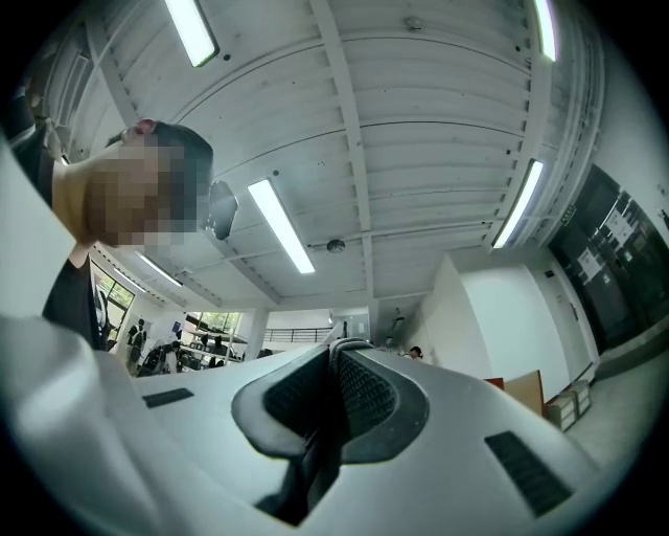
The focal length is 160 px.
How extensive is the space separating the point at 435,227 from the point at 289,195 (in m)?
1.908

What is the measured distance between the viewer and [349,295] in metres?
3.262

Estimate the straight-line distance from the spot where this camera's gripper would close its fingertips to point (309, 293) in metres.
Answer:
3.350

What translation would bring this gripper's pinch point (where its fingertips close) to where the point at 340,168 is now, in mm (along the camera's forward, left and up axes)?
(1258, -90, 1018)

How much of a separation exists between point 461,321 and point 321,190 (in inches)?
102.01

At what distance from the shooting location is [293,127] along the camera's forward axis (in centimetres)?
106.1

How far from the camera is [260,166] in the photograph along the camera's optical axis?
4.355 ft

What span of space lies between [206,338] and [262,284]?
1.828 m

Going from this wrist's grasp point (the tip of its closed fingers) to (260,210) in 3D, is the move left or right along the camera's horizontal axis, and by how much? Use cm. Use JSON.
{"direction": "left", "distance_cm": 62.0}

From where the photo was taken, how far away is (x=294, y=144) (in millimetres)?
1187

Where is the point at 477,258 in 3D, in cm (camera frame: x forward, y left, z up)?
(196.1, -229.7, 16.3)

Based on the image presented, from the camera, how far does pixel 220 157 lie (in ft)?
3.921

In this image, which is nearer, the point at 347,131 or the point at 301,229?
the point at 347,131

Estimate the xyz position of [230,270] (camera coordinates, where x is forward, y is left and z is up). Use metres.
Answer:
(2.745, 1.954, -0.043)

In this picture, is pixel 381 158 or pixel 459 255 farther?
pixel 459 255

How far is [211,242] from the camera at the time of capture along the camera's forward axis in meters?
1.888

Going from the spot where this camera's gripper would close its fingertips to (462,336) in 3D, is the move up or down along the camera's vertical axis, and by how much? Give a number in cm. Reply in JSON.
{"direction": "down", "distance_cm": 94.2}

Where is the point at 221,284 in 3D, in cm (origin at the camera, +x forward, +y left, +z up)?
(317.1, 252.9, -36.3)

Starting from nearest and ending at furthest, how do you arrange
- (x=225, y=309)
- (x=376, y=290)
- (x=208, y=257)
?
(x=208, y=257) → (x=376, y=290) → (x=225, y=309)

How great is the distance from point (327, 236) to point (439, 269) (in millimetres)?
2073

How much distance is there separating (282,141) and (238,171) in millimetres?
562

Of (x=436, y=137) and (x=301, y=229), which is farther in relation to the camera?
(x=301, y=229)

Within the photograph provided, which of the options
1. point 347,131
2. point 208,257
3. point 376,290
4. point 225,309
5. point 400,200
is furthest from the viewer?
point 225,309

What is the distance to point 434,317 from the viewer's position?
9.249 ft

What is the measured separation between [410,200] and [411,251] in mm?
907

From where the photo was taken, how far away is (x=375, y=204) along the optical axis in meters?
1.683

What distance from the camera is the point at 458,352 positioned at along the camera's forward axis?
1.878m
